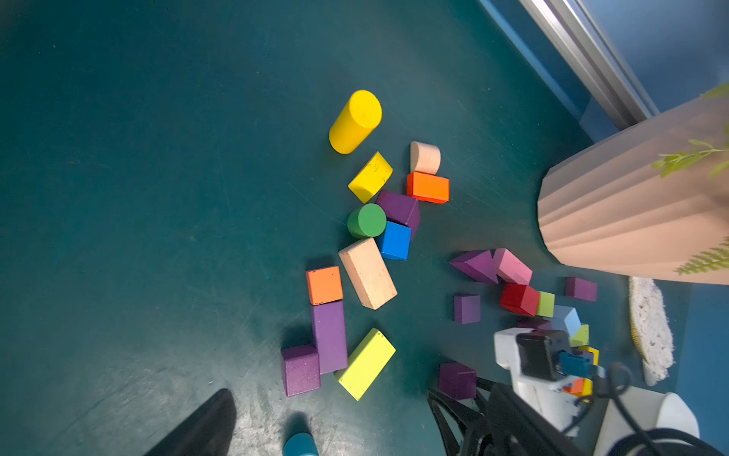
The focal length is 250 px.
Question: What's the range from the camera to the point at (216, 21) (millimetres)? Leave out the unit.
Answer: 221

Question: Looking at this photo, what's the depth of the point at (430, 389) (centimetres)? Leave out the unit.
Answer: 27.9

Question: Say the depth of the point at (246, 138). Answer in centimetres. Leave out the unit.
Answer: 22.8

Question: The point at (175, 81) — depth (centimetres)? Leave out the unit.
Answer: 20.9

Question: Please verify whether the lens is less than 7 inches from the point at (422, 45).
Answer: no

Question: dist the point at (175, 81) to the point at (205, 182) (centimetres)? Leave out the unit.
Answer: 7.9

